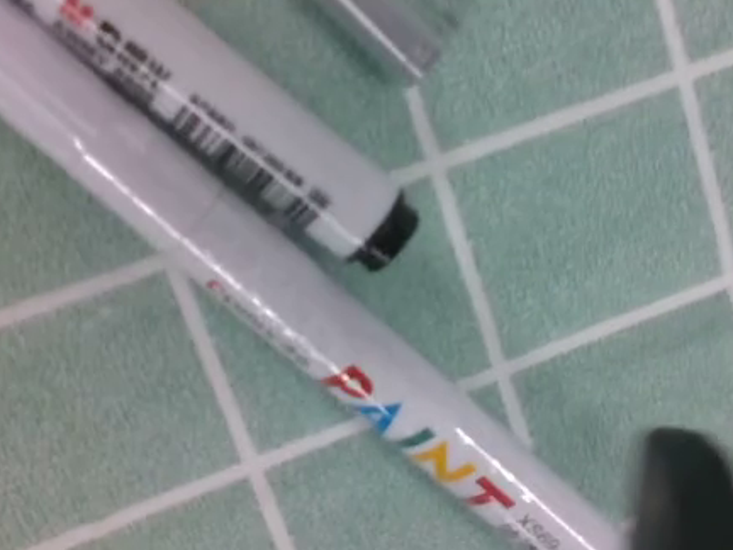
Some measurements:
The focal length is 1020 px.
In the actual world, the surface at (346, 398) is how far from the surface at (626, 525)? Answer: approximately 62 mm
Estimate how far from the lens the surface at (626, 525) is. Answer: approximately 188 mm
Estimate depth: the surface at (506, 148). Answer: approximately 174 mm
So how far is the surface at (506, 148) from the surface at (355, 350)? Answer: approximately 44 mm
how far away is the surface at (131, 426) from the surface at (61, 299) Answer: approximately 24 mm
